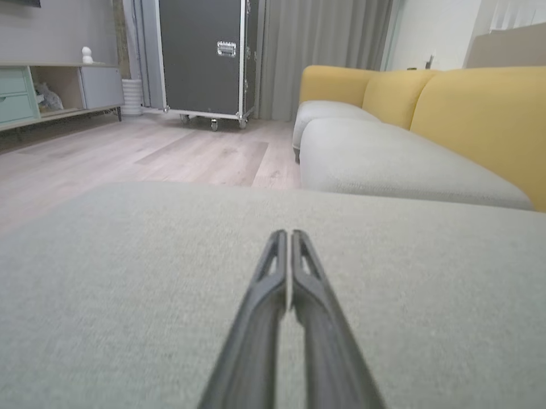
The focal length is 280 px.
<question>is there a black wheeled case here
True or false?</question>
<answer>true</answer>
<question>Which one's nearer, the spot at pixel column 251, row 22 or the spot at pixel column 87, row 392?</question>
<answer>spot at pixel column 87, row 392</answer>
